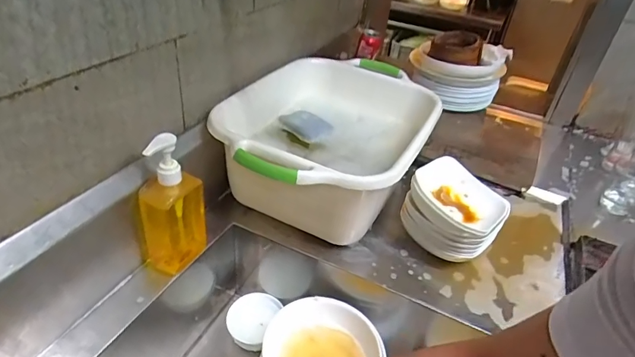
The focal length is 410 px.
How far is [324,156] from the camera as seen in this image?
0.797 m

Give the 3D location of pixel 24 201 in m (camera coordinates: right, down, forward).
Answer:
(-0.329, 0.026, 0.463)

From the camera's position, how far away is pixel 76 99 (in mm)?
479

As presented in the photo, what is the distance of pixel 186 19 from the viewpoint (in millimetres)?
600

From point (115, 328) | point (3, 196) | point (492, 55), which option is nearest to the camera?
point (3, 196)

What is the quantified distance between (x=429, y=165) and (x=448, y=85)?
0.489 m

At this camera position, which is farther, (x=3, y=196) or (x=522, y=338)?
(x=3, y=196)

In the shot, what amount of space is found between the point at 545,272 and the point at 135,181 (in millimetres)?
691

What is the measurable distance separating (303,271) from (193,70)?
16.37 inches

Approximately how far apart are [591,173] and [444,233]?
23.38 inches

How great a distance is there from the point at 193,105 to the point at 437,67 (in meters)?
0.685

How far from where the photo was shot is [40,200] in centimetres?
48.1

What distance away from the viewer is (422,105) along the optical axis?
2.850 feet

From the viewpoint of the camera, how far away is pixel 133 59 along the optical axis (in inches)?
20.87

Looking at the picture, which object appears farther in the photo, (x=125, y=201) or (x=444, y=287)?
(x=444, y=287)

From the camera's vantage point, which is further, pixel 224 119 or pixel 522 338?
pixel 224 119

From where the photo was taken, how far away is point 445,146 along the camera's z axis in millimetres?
1038

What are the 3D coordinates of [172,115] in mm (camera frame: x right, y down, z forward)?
(-221, -95, 627)

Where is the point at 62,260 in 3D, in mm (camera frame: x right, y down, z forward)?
(-314, 101, 508)

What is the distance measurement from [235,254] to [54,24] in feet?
1.630

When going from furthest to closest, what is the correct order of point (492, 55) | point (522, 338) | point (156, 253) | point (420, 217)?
point (492, 55), point (420, 217), point (156, 253), point (522, 338)

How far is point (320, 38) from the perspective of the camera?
1.189 m

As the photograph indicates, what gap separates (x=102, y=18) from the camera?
0.475m
